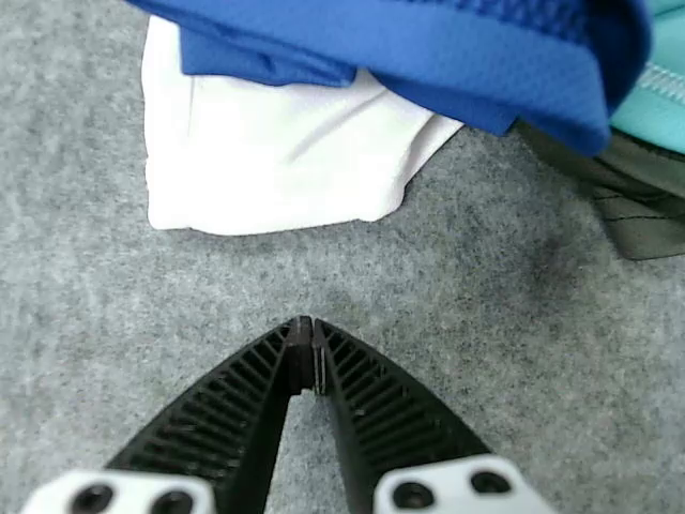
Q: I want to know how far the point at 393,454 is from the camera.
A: 81 mm
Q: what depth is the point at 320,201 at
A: 135 mm
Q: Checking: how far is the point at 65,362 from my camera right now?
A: 138 mm
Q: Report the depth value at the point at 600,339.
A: 133 mm
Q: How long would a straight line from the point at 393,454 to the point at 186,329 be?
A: 77 mm
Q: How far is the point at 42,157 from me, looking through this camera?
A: 145 mm
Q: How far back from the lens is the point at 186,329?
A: 138 mm
